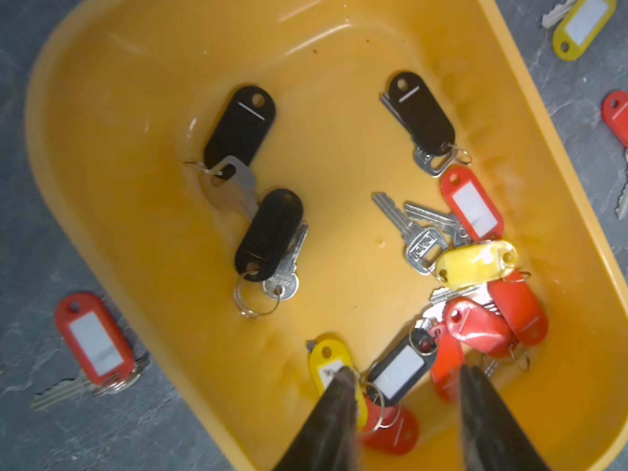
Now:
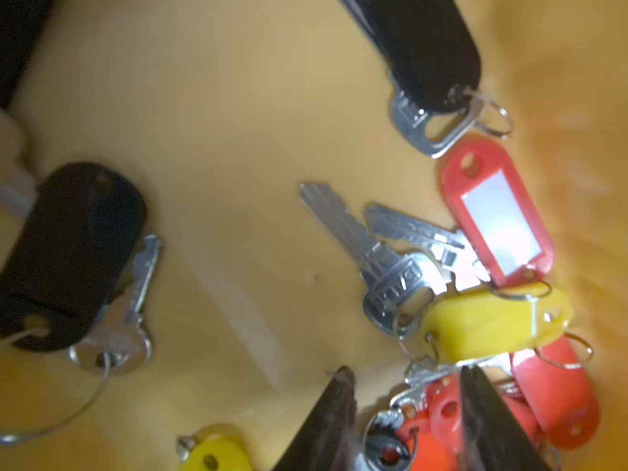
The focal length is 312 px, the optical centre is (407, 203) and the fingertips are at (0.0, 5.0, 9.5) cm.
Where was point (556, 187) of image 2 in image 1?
[498, 187]
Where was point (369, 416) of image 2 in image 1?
[410, 324]
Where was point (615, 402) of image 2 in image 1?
[555, 313]
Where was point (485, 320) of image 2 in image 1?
[472, 261]
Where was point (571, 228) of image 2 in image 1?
[510, 207]
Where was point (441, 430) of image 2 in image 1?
[453, 330]
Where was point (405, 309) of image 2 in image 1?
[427, 257]
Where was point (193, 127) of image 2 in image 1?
[325, 169]
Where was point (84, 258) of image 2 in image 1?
[277, 233]
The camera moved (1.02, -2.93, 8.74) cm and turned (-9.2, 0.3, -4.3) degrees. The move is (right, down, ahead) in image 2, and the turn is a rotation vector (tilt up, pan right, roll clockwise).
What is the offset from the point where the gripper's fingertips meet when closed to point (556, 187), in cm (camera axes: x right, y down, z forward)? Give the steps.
Same point in image 1: (498, 187)
Lens distortion: small
Without the rotation = (498, 187) rotated by (9.2, -0.3, 4.3) degrees = (501, 143)
Parallax in x = 501 - 556 = -55 px
Pixels from centre = 501 - 407 = 94 px
Depth = (focal length * move right - pixels from centre * move ahead) / parallax = (312 * 1.02 - 94 * 8.74) / (-55) = (318.24 - 821.56) / (-55) = -503.32 / (-55) = 9.2 cm
Right of the camera = (x - centre x) * depth / focal length = (556 - 407) * 9.2 / 312 = 4.4 cm
Down from the camera = (y - centre y) * depth / focal length = (187 - 203) * 9.2 / 312 = -0.5 cm
From the fingertips = (right, down, depth) - fingertips = (4.4, -0.5, 9.2) - (0.0, 5.0, 9.5) = (4.4, -5.5, -0.3) cm
Between the fingers? no
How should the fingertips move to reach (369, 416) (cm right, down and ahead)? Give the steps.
Same point in image 1: (410, 324)
Lens distortion: small
Without the rotation = (410, 324) rotated by (9.2, -0.3, 4.3) degrees = (401, 269)
Parallax in y = 269 - 416 = -147 px
Pixels from centre = 269 - 203 = 66 px
Depth = (focal length * move down - pixels from centre * move ahead) / parallax = (312 * (-2.93) - 66 * 8.74) / (-147) = (-914.16 - 576.84) / (-147) = -1491 / (-147) = 10.1 cm
Right of the camera ≈ -1.2 cm
Down from the camera ≈ 6.5 cm
From the fingertips = (right, down, depth) - fingertips = (-1.2, 6.5, 10.1) - (0.0, 5.0, 9.5) = (-1.2, 1.5, 0.6) cm
Between the fingers? maybe
